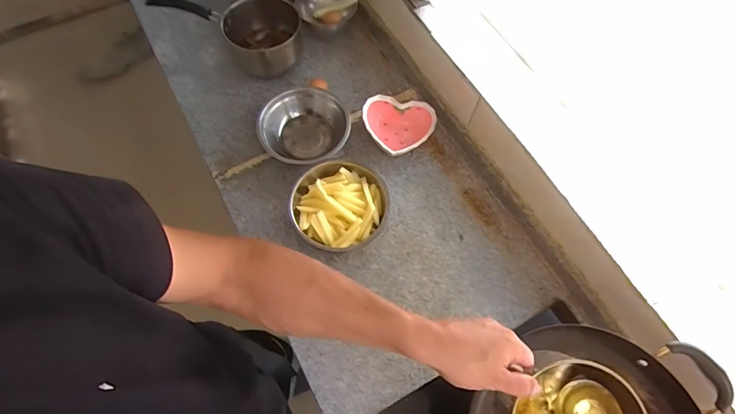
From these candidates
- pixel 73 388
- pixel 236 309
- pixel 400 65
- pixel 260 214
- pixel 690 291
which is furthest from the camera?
pixel 400 65

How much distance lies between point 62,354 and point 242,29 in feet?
2.870

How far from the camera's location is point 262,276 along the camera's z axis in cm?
40.4

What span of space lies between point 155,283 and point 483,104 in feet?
2.090

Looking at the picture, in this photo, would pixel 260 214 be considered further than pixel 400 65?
No

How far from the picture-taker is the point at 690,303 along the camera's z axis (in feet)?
2.082

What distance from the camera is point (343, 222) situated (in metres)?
0.750

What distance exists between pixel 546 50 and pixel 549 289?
0.434 m

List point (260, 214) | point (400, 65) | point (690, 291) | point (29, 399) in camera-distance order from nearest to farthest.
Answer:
point (29, 399) < point (690, 291) < point (260, 214) < point (400, 65)

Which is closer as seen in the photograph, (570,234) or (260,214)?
(570,234)

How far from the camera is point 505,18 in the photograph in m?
0.739

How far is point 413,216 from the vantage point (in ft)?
2.632

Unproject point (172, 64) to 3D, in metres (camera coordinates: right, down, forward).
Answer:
(-0.461, -0.337, 0.963)

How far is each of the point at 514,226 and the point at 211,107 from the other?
2.277ft

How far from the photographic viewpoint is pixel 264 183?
2.753 feet

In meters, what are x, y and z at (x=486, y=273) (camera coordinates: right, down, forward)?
(0.222, 0.123, 0.758)

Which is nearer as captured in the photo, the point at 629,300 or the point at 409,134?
the point at 629,300

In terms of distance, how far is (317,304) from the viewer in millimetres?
406

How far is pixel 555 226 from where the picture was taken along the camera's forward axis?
0.730 m

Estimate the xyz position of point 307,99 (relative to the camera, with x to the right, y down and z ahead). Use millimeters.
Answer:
(-126, -226, 857)

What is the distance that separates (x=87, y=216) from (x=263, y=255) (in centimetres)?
15.9

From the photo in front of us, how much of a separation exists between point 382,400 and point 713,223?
560 millimetres

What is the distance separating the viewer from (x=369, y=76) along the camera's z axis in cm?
95.7
